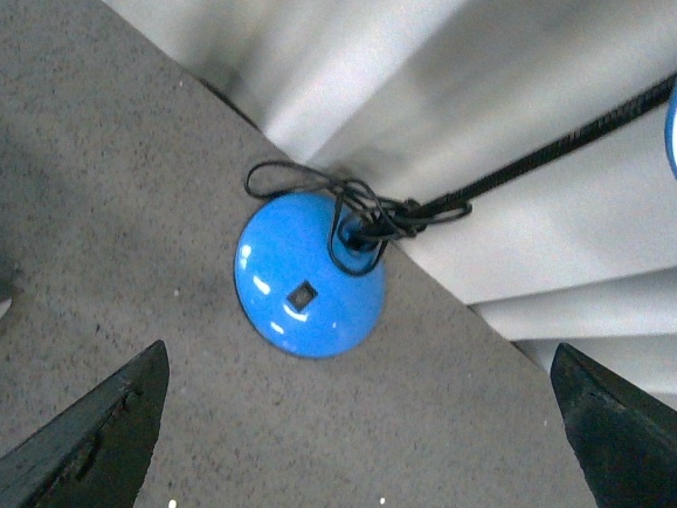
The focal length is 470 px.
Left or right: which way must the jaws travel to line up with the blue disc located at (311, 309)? left
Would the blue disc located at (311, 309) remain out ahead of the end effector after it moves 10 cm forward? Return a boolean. true
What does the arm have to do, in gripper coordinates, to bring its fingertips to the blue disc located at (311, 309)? 1.0 cm left, 14.5 cm down and 20.6 cm forward
